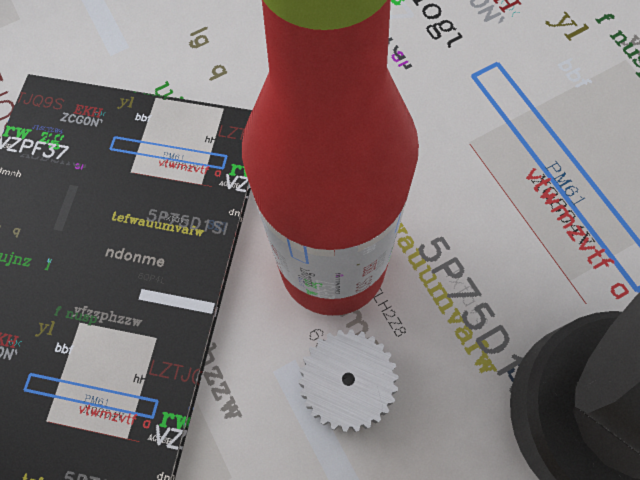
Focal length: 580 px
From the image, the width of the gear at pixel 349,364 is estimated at 5 cm.
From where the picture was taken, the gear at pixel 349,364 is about 28 cm away.
